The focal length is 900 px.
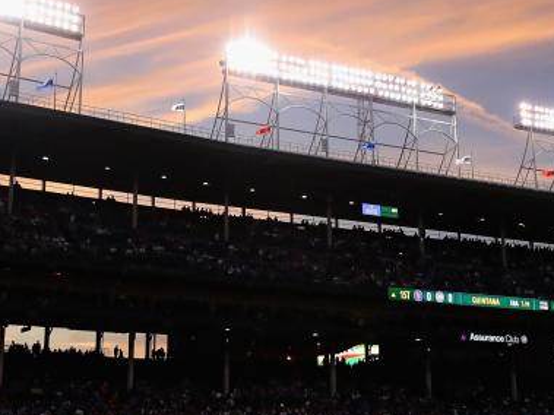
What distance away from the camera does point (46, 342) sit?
49.6 meters

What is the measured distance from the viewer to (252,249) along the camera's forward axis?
52010mm

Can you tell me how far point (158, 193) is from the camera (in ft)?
183

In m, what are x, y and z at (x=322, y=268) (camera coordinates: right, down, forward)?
(2.68, 3.52, 52.45)

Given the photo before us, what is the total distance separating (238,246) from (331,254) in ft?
19.5

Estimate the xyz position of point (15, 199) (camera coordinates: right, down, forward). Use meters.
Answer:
(-14.09, -0.45, 49.55)

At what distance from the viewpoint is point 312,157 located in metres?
51.8

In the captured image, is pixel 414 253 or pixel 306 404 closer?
pixel 306 404

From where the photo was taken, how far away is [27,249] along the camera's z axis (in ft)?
143

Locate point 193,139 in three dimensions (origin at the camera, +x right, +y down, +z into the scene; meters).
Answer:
(-4.42, -3.65, 48.47)

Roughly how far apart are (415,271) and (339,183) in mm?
7185

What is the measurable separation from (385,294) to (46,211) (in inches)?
759

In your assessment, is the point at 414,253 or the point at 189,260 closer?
the point at 189,260

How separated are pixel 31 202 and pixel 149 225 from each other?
6.55 metres

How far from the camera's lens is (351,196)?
58.5 meters

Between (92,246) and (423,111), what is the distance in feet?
79.5

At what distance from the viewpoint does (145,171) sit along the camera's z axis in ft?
174

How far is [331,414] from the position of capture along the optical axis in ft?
157

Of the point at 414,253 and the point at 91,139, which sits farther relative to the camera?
the point at 414,253

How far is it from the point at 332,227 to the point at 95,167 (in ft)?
52.3

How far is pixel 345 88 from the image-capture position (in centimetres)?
5539
